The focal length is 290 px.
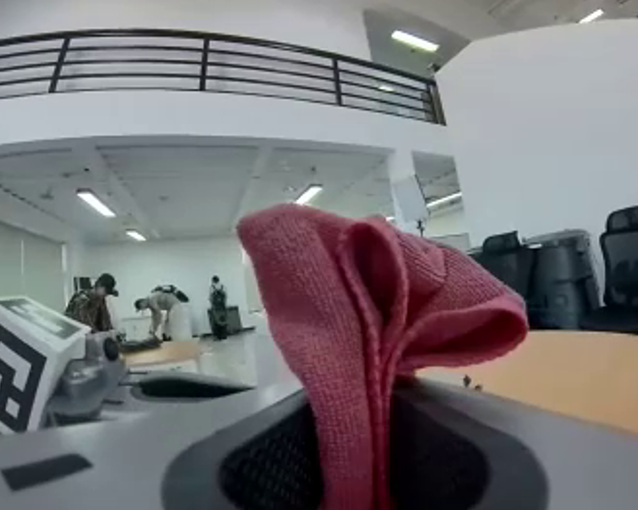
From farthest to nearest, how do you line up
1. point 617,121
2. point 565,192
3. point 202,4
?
point 202,4
point 565,192
point 617,121

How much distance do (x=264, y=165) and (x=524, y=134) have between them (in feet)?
10.146

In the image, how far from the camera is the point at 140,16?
253.7 centimetres

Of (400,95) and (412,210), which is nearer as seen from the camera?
(412,210)

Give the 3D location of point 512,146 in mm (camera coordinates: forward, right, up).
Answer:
(2588, 2052, 1149)

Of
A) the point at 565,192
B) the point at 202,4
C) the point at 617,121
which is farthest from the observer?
the point at 202,4

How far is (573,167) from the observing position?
202.4 cm

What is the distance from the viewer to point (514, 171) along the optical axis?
103.00 inches

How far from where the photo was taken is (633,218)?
53.29 inches

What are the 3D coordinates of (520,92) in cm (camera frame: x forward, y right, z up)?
(238.4, 210.0, 171.8)

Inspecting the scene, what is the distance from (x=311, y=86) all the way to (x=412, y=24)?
9.006ft

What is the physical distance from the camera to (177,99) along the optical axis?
2.412m

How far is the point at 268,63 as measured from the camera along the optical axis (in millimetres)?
2947

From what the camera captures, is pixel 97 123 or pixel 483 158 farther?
pixel 483 158

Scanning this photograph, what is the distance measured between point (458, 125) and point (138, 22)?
405.8 centimetres

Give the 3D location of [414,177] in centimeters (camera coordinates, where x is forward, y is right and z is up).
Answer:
(243.4, 83.0, 68.2)

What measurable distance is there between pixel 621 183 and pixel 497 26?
518.7 centimetres

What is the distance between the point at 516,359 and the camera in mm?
603

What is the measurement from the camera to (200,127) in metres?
2.501

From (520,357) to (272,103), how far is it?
290.6cm

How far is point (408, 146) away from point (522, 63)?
1.613 meters

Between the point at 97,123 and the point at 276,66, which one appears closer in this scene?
the point at 97,123

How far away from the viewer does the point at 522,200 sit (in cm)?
256.8
